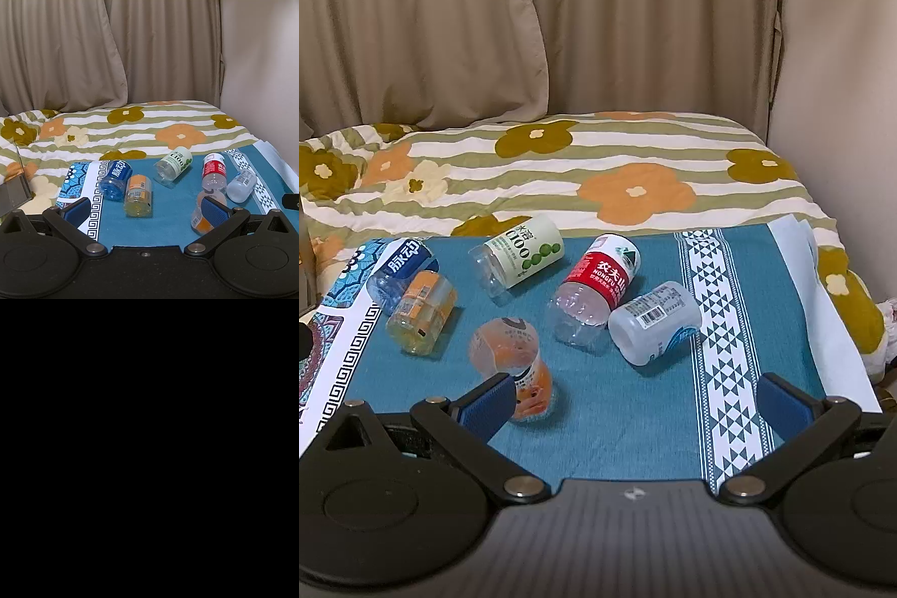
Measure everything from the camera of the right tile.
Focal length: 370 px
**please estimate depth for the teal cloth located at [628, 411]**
Around 334 mm

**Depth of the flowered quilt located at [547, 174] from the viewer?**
Around 982 mm

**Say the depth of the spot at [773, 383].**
Around 117 mm

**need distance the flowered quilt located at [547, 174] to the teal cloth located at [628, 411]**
Around 800 mm

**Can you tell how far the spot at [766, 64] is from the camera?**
Around 1120 mm

